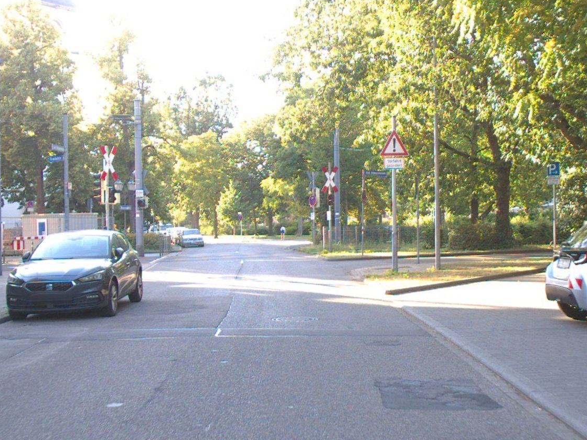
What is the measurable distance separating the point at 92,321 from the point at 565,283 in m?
7.57

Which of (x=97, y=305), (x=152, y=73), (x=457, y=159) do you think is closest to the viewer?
(x=97, y=305)

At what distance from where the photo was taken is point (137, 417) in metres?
6.79

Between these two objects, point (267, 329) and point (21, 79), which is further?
point (21, 79)

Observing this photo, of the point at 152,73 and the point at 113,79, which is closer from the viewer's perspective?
the point at 113,79

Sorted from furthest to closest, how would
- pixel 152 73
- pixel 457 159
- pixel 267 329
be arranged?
pixel 152 73
pixel 457 159
pixel 267 329

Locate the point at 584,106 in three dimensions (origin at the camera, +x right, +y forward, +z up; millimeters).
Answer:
(8292, 23887, 3102)

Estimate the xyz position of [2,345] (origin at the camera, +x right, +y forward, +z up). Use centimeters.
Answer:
(-394, 1163, -162)

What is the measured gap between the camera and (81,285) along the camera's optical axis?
1418cm

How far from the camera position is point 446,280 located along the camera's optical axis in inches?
810

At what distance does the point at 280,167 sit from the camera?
57.6 meters

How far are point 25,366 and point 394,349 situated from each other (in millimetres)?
4404

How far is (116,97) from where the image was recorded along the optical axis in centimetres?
6343

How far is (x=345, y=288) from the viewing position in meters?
20.4

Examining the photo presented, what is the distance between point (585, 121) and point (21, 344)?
19.5 meters

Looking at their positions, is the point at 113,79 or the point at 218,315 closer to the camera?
the point at 218,315

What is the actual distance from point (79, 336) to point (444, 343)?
512 centimetres

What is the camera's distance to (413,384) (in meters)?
8.18

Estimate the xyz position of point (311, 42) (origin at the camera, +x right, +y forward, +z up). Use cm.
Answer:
(61, 2817, 564)

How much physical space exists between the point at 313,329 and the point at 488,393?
4700mm

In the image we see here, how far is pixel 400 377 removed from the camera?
8550 mm

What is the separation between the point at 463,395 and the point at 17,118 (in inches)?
2116

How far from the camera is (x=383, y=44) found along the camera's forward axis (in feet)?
89.7
